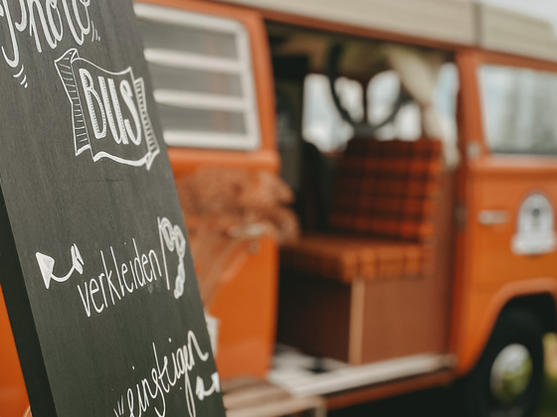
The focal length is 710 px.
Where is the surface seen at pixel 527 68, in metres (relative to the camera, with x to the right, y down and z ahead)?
(1.43, -0.81, 4.05)

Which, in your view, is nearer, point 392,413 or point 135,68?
point 135,68

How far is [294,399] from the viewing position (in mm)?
2647

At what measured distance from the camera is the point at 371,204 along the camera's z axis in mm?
4129

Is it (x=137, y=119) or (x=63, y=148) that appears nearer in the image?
(x=63, y=148)

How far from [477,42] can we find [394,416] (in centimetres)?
231

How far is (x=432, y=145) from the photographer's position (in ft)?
12.2

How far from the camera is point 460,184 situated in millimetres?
3747

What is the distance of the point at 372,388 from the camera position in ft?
11.2

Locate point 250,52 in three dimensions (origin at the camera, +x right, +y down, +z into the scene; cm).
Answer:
(-11, -63, 289)

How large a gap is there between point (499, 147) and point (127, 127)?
3016mm

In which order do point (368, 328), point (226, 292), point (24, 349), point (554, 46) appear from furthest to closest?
point (554, 46) > point (368, 328) > point (226, 292) > point (24, 349)

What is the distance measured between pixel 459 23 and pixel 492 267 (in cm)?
129

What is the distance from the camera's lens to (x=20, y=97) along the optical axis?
86cm

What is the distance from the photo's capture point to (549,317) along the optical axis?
428 cm

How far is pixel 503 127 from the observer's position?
387 cm

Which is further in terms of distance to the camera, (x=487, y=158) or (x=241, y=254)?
(x=487, y=158)

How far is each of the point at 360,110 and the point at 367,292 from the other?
1.79m

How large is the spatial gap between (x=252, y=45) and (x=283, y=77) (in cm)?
214

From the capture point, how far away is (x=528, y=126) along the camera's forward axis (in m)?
4.01

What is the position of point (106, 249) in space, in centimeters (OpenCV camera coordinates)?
(-24, 6, 101)

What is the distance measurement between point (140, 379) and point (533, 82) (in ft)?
11.8

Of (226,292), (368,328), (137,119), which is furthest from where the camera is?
(368,328)
